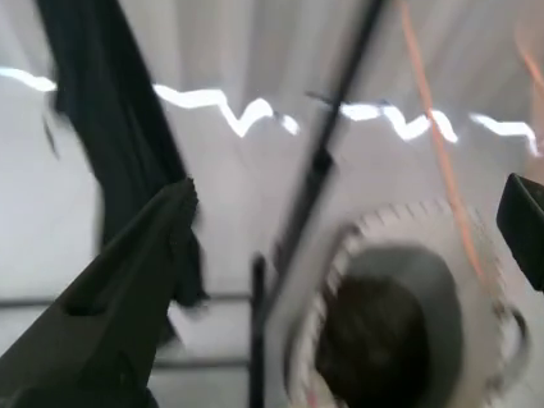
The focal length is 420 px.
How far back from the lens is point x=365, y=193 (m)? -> 1.29
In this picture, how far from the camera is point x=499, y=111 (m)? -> 1.43
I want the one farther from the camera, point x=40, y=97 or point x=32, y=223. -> point x=40, y=97
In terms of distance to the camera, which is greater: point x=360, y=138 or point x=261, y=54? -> point x=360, y=138
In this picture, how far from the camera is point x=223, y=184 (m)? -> 1.23
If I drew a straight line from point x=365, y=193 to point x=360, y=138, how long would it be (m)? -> 0.21
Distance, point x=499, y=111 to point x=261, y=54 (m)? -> 0.92
